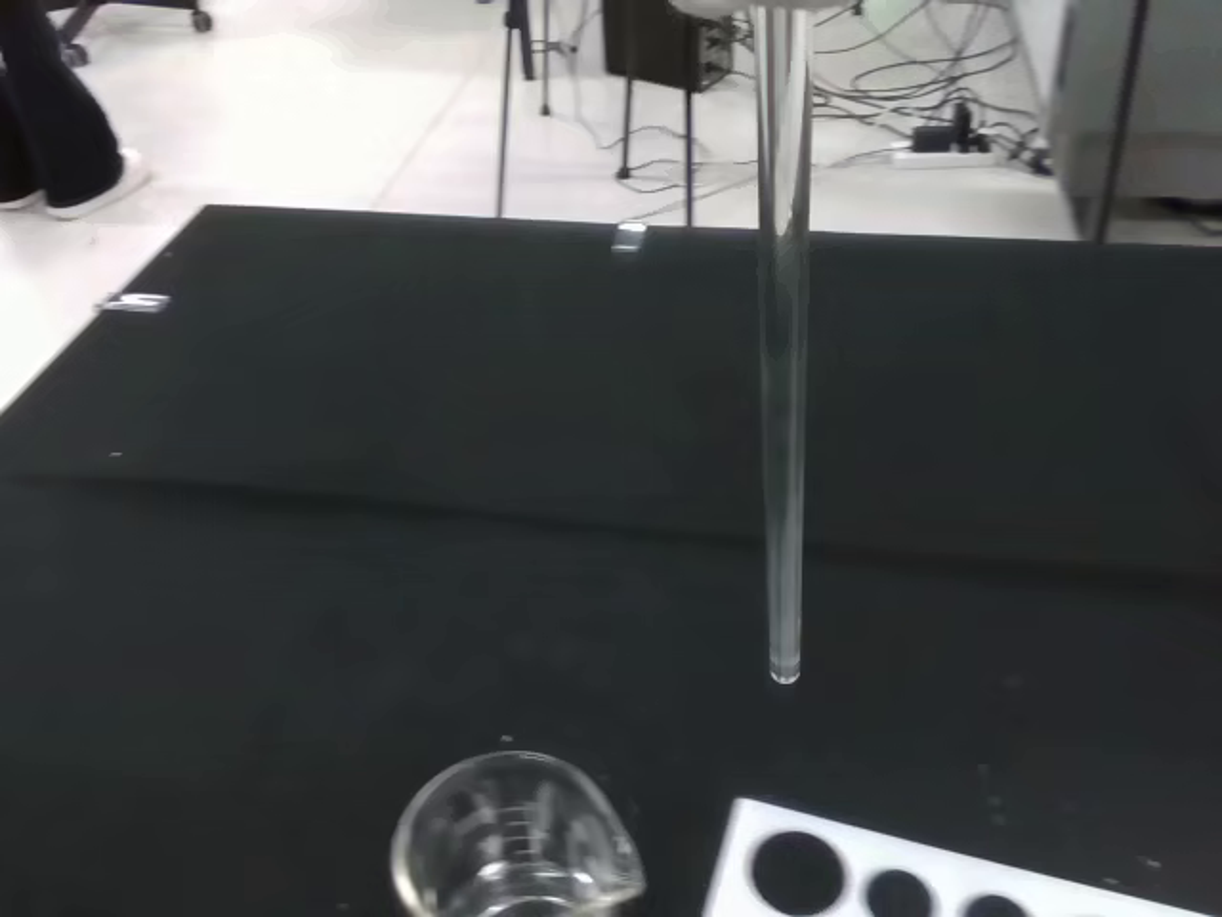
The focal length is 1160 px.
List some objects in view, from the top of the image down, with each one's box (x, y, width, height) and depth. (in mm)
white power strip: [892, 151, 107, 19]; 2629 mm
clear glass beaker: [391, 751, 254, 166]; 407 mm
white rack with holes: [705, 799, 494, 118]; 366 mm

